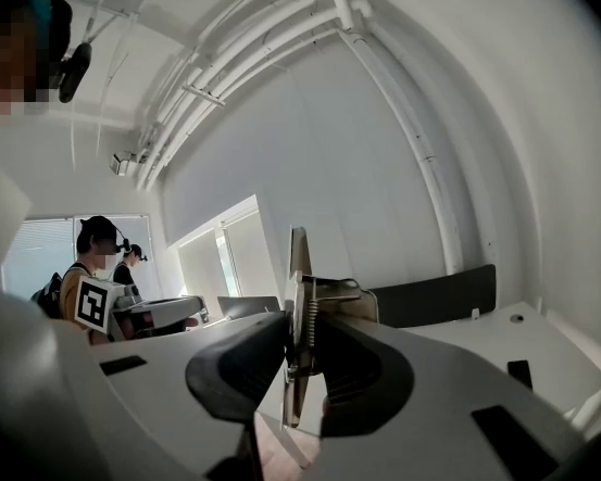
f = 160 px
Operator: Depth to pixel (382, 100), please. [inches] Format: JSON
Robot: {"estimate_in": 28.7}
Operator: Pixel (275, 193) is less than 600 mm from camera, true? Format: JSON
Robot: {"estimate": false}
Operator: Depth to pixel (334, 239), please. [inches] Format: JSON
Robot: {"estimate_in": 38.2}
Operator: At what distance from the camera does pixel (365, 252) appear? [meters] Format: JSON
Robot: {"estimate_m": 0.890}
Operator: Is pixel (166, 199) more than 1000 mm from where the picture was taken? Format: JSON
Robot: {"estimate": true}
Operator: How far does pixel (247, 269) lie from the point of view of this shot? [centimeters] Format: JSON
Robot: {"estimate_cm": 155.5}
